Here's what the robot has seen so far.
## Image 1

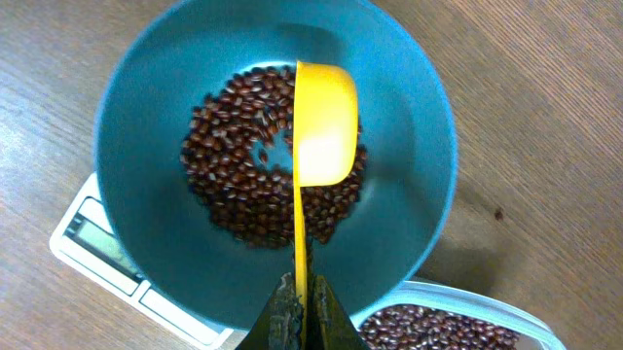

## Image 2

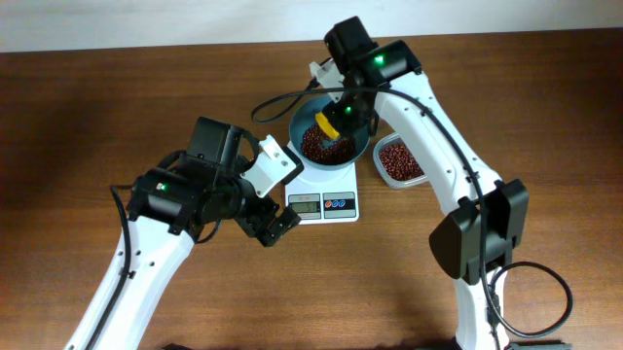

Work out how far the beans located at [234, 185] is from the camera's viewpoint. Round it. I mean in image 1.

The depth of the beans located at [234, 185] is 21 cm.

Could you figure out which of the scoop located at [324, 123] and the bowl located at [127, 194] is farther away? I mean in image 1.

Between the scoop located at [324, 123] and the bowl located at [127, 194], the object deeper in the scene is the bowl.

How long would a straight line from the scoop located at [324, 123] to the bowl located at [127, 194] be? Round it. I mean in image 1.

The estimated distance from the bowl located at [127, 194] to the scoop located at [324, 123] is 11 cm.

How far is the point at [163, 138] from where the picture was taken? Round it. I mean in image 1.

Relative to the camera, the point at [163, 138] sits at a depth of 19 cm.

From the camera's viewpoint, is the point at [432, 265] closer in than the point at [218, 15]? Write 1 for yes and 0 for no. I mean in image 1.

0

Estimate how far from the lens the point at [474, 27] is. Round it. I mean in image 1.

As far as I can tell, the point at [474, 27] is 24 cm from the camera.

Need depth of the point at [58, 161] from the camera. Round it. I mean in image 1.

The point at [58, 161] sits 24 cm from the camera.

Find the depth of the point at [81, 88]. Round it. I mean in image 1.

The camera is separated from the point at [81, 88] by 23 cm.

